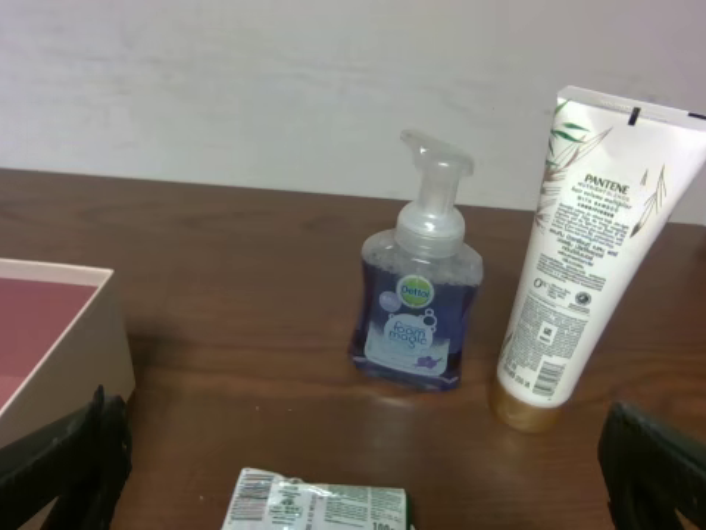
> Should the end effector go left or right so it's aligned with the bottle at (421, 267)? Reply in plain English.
Relative to the end effector, the bottle at (421, 267) falls on the right.
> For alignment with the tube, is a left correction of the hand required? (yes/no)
no
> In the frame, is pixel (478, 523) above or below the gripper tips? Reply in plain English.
In the frame, pixel (478, 523) is below the gripper tips.
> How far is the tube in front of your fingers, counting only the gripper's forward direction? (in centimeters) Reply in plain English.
Looking down the gripper's axis, the fingertips are behind the tube by 16.3 centimetres.
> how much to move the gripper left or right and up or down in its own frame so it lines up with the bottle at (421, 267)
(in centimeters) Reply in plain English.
The in-plane displacement from the gripper axis to the bottle at (421, 267) amounts to 3.4 centimetres right and 5.1 centimetres down.
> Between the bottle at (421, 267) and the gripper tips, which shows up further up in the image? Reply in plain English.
The bottle at (421, 267) is further up in the image.
